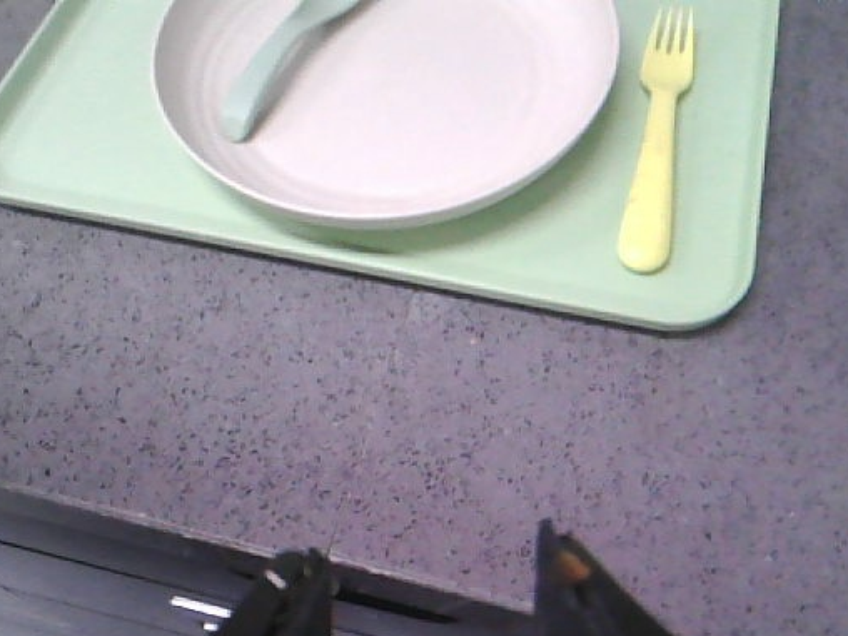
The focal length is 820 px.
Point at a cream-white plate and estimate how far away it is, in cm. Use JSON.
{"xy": [419, 109], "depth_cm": 41.4}
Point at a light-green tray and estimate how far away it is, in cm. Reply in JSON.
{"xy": [70, 141], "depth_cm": 41.8}
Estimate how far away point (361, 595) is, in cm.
32.8
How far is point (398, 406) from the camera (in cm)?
33.8
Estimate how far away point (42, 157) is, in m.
0.414
